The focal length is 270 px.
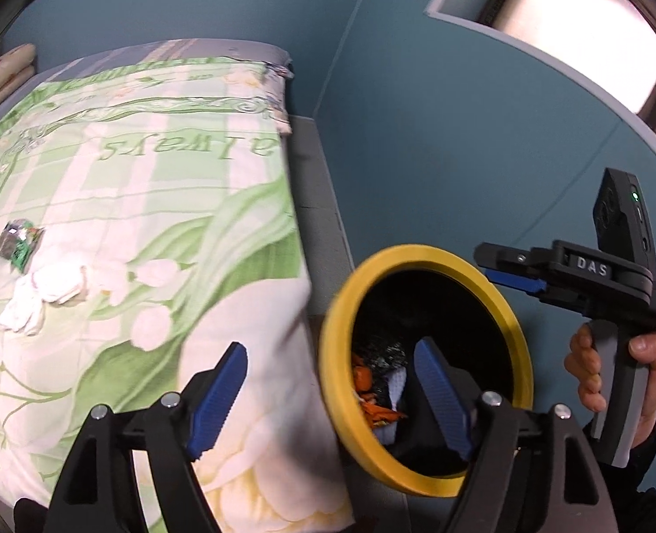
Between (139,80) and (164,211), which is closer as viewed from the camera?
(164,211)

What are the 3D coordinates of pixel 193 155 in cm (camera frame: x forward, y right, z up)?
(37.7, -21.8, 18.2)

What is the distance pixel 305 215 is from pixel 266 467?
0.955m

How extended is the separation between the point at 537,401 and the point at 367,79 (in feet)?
3.798

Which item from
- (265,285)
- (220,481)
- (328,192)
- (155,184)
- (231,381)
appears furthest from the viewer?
(328,192)

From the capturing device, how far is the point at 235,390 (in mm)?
98

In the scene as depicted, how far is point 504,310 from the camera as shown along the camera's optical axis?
300 millimetres

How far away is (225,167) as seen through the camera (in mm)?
382

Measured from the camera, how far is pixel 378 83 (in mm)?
819

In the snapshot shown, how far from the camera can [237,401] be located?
8.36 inches

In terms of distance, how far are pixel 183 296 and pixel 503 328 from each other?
0.387 metres

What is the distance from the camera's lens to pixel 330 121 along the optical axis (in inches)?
51.02

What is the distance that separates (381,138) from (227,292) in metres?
0.752

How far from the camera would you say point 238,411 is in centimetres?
20.8

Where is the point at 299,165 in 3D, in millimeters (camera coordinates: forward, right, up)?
(1248, -139, 488)

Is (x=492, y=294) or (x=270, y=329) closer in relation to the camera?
(x=270, y=329)

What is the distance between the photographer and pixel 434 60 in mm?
534

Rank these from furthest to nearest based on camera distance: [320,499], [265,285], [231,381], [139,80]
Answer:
[139,80]
[265,285]
[320,499]
[231,381]

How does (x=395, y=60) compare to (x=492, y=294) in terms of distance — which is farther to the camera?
(x=395, y=60)

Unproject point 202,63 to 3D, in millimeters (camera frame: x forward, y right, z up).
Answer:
(595, -387, 629)

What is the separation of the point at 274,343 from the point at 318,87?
1650mm

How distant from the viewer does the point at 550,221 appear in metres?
0.311

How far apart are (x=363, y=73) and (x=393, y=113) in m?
0.393
